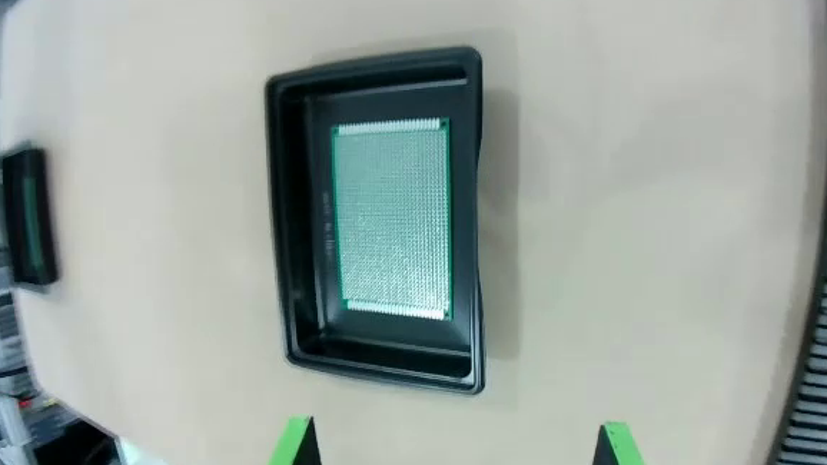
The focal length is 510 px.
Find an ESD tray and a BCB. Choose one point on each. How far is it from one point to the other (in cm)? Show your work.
ESD tray: pixel (294, 221), depth: about 31.5 cm
BCB: pixel (392, 221), depth: about 31.0 cm
Gap in the image plane: about 6.5 cm
Depth gap = 31.5 - 31.0 = 0.5 cm
Total distance = sqrt(gap in the image plane^2 + depth gap^2) = sqrt(6.5^2 + 0.5^2) = 6.5 cm
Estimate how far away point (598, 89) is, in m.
0.25
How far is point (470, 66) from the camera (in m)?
0.24
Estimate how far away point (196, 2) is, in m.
0.33
